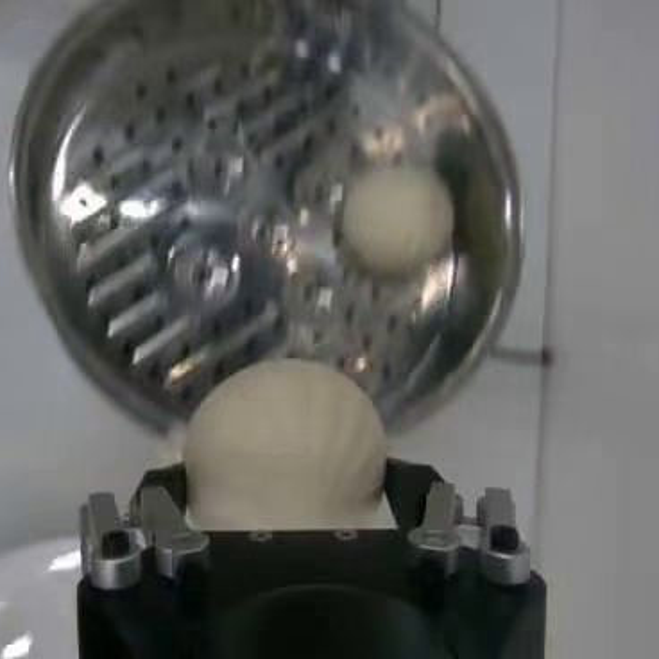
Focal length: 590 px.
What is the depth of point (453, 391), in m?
0.32
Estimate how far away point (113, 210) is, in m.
0.38
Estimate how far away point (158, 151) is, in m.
0.39
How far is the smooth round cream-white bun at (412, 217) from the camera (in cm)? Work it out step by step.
Real span ≈ 6.8 cm
Endpoints: (345, 231), (452, 210)
Apparent span = √((452 - 345)² + (231 - 210)²) = 109 px
Depth = focal length · real span / apparent span = 590 · 6.8 / 109 = 36.8 cm
